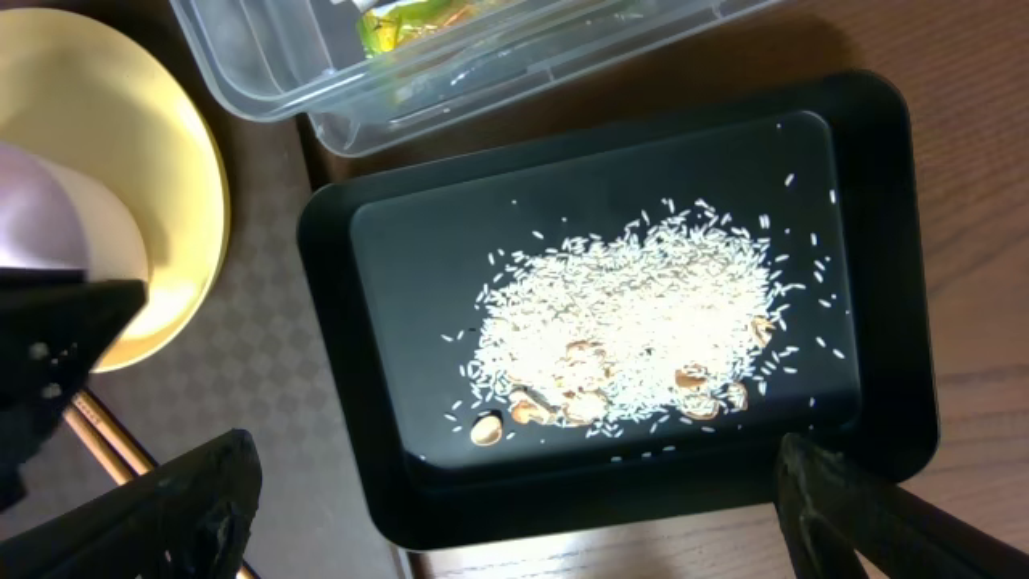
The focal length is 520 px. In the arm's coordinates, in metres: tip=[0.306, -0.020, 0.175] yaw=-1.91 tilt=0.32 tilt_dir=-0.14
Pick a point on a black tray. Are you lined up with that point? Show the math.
Black tray: pixel (397, 243)
Where the gripper would land: (534, 314)
Gap right in the image ≈ -0.073 m
Gap up in the image ≈ 0.036 m
Image right, in the arm's axes = (cos(yaw), sin(yaw)) = (cos(-1.91), sin(-1.91)) = (-0.333, -0.943)
Image up, in the arm's axes = (-sin(yaw), cos(yaw)) = (0.943, -0.333)
Move = gap right · image right + gap up · image up = -0.073 · (-0.333, -0.943) + 0.036 · (0.943, -0.333) = (0.058, 0.057) m
New position = tip + move = (0.306, -0.020) + (0.058, 0.057) = (0.364, 0.037) m
Length of the move = √(0.058² + 0.057²) = 0.081 m
Lined up (within 0.02 m)? 0.081 ≥ 0.02, so no
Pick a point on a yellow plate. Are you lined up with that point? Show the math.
Yellow plate: pixel (98, 111)
Where the gripper would land: (534, 314)
Gap right in the image ≈ -0.233 m
Gap up in the image ≈ 0.104 m
Image right, in the arm's axes = (cos(yaw), sin(yaw)) = (cos(-1.91), sin(-1.91)) = (-0.333, -0.943)
Image up, in the arm's axes = (-sin(yaw), cos(yaw)) = (0.943, -0.333)
Move = gap right · image right + gap up · image up = -0.233 · (-0.333, -0.943) + 0.104 · (0.943, -0.333) = (0.176, 0.185) m
New position = tip + move = (0.306, -0.020) + (0.176, 0.185) = (0.482, 0.165) m
Length of the move = √(0.176² + 0.185²) = 0.255 m
Lined up (within 0.02 m)? 0.255 ≥ 0.02, so no
